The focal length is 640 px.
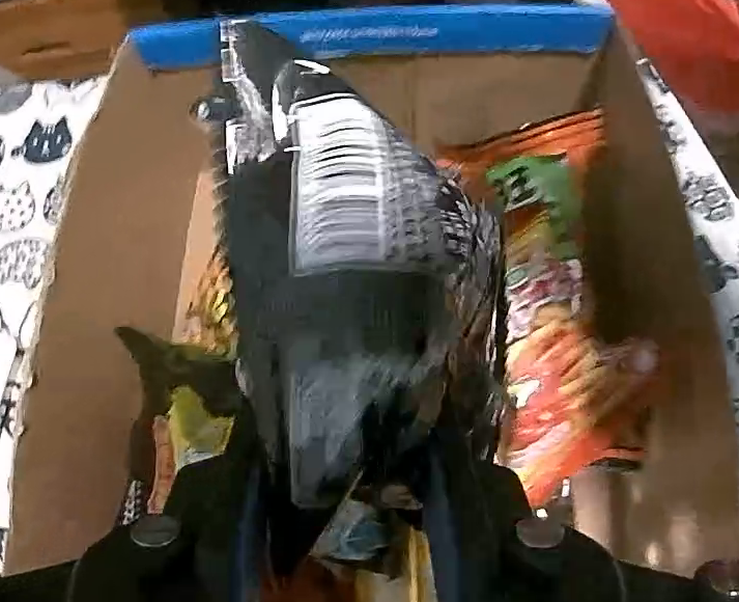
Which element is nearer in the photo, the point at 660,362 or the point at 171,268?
the point at 660,362

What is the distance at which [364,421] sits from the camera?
0.091m

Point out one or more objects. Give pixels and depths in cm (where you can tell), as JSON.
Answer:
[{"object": "black snack bag", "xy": [357, 222]}, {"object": "cardboard box", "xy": [97, 212], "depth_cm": 24.3}]

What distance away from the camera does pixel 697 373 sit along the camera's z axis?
0.648 ft

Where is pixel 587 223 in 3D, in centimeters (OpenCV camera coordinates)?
(9.7, -3.3, 27.1)

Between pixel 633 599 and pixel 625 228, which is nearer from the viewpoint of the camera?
pixel 633 599

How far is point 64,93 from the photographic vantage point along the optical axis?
0.386 metres

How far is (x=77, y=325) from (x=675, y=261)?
22.4 cm

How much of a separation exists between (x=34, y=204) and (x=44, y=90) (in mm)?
91

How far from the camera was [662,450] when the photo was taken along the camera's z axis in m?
0.221

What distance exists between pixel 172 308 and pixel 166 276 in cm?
1.9

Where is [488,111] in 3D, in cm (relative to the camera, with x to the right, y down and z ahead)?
(6.1, -9.4, 30.6)

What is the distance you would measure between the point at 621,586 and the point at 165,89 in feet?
0.977

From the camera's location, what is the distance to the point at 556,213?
260 mm

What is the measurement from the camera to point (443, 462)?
9.7cm

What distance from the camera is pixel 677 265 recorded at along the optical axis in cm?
21.3

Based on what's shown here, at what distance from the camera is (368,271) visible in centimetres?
8.7

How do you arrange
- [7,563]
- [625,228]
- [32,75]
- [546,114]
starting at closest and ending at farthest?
[7,563], [625,228], [546,114], [32,75]
